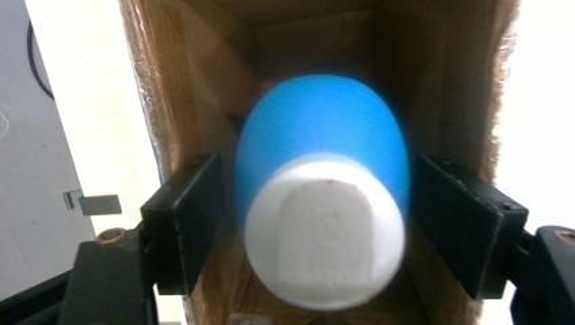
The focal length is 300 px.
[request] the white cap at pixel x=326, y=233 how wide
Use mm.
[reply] roughly 30 mm
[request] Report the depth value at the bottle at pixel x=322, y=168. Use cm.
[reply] That's 5.4 cm.
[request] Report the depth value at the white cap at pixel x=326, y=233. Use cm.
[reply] Somewhere near 5.4 cm.
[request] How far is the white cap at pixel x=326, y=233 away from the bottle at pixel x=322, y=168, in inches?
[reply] Roughly 0.5 in in a straight line.
